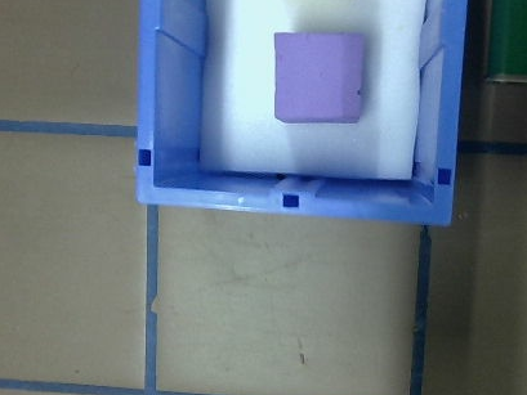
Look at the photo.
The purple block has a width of 3 inches.
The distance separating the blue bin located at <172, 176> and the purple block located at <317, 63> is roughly 6 inches.
